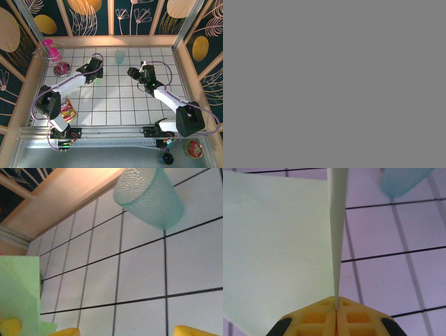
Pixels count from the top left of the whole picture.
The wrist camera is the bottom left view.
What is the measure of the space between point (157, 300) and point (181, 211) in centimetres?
14.2

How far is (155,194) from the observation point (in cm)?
25.4

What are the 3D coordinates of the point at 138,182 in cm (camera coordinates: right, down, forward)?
(3.6, -9.4, 26.9)

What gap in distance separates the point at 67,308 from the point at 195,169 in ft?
1.228

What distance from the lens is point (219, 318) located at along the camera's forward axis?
214 mm

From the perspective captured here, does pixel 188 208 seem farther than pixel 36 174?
No

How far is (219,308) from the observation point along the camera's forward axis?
0.219 metres

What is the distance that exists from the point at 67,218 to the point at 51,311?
29.2 cm

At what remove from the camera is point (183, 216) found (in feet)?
1.020

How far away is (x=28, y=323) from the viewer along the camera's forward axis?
0.853ft

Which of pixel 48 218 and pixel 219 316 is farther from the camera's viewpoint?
pixel 48 218

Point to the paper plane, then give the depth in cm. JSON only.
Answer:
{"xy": [10, 285], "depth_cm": 25.6}

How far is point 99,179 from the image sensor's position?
528 millimetres

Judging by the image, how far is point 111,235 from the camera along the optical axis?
1.407ft

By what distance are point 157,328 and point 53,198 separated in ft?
1.658

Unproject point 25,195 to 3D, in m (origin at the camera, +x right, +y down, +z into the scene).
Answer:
(-0.264, -0.172, 0.626)

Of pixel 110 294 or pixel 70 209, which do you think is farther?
pixel 70 209

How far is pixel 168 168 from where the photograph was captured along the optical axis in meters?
0.386
